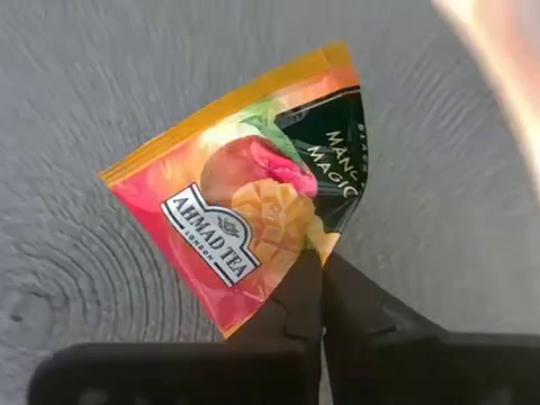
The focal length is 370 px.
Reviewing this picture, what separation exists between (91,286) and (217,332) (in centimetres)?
4.3

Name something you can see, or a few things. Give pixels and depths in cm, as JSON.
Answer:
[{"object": "orange-red tea sachet", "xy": [248, 214], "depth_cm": 9.9}]

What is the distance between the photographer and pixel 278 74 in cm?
9.7

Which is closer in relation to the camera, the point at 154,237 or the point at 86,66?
the point at 154,237

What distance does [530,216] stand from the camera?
131 millimetres

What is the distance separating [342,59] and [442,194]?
65mm

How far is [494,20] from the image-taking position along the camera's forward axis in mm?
144

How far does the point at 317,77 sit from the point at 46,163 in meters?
0.092

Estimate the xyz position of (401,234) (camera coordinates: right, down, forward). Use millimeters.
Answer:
(46, 11, 126)

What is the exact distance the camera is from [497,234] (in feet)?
0.423

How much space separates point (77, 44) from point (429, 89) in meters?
0.129

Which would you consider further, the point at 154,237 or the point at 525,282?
the point at 525,282

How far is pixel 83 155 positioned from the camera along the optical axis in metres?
0.123

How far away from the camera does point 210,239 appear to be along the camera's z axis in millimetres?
100

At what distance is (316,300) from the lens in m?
0.072

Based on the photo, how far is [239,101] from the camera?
0.317 ft

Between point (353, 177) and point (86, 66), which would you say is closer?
point (353, 177)

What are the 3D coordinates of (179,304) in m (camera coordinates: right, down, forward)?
(-0.029, 0.033, 0.118)
